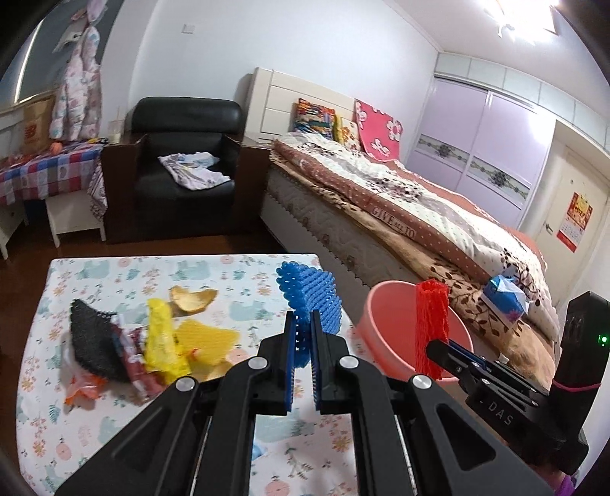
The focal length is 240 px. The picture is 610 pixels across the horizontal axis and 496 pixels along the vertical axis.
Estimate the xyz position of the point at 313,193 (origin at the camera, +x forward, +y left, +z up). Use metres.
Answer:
(0.973, -0.044, 0.279)

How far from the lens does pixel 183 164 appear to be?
42.47 inches

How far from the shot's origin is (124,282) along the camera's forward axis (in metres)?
0.29

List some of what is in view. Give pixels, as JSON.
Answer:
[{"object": "blue foam net", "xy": [311, 300]}]

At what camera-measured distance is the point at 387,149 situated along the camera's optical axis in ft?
7.33

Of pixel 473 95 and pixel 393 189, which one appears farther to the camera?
pixel 473 95

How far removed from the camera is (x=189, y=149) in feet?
4.22

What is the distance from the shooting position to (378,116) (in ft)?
6.84

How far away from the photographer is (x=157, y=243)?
1.12m

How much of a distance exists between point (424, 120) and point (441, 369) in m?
3.47

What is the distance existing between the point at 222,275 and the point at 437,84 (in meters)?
3.63

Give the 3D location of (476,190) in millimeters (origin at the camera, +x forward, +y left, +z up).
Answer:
(2136, -2043, 807)

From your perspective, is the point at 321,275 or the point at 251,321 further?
the point at 251,321

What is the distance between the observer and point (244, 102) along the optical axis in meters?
1.52

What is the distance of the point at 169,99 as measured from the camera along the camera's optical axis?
1.15m

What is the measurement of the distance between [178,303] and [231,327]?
0.260ft

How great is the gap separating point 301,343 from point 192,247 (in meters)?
1.25

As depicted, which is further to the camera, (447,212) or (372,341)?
(447,212)
